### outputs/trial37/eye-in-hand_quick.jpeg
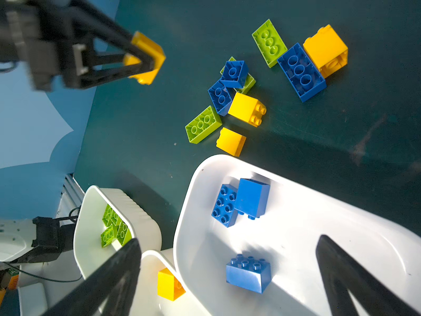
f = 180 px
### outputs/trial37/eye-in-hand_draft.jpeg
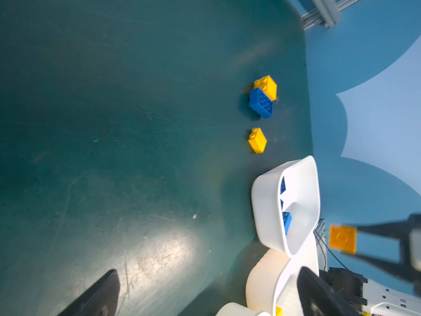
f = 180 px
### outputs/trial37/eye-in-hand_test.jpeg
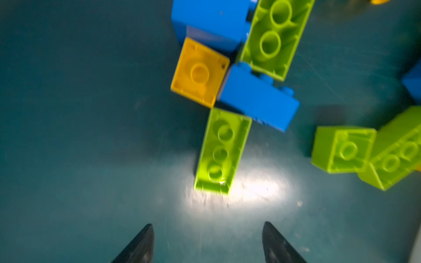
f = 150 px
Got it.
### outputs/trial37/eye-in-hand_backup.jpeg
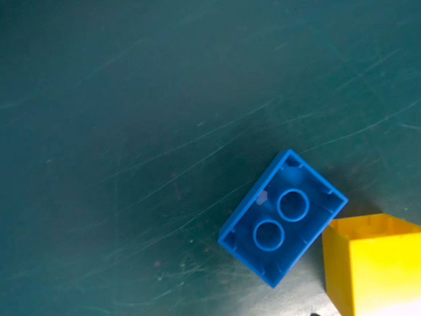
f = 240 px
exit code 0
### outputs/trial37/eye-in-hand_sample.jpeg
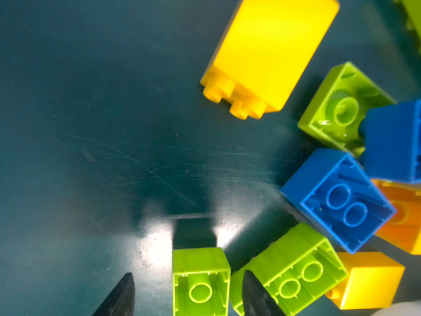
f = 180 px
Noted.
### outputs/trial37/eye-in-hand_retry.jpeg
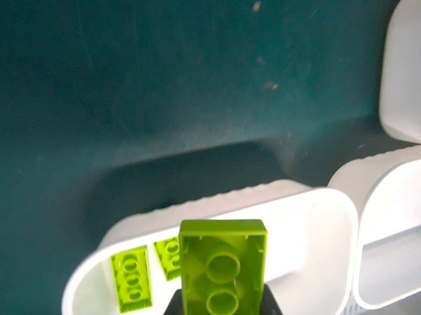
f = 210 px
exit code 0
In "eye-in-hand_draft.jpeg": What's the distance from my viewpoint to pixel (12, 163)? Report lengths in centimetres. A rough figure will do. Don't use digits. thirteen centimetres
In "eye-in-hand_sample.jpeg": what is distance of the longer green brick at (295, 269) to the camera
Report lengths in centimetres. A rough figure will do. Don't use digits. eleven centimetres
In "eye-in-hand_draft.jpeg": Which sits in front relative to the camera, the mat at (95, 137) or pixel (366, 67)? the mat at (95, 137)
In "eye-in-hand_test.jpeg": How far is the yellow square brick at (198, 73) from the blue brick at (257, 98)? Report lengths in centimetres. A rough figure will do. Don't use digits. four centimetres
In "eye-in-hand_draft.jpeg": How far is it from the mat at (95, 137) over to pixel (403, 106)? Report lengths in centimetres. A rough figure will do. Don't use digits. eighty-one centimetres
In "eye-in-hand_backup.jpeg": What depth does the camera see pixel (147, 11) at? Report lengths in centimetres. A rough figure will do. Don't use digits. thirteen centimetres
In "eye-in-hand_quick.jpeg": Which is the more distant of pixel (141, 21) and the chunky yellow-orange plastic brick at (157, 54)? pixel (141, 21)
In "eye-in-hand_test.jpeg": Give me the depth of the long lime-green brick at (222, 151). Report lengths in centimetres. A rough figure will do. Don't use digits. twelve centimetres
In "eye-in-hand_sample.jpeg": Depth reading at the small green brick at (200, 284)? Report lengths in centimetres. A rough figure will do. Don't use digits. ten centimetres
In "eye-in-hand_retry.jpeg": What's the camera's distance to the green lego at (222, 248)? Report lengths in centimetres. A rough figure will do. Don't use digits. seven centimetres
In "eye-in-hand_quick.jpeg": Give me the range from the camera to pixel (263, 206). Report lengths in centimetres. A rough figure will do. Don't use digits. twenty-three centimetres
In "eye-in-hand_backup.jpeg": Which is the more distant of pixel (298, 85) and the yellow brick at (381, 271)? pixel (298, 85)
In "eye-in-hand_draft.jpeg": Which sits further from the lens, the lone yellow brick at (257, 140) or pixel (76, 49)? the lone yellow brick at (257, 140)
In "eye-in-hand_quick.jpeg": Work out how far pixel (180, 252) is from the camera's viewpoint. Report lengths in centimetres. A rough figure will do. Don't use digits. twenty-five centimetres
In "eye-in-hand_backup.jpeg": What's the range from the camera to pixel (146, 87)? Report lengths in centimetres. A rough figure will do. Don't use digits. thirteen centimetres
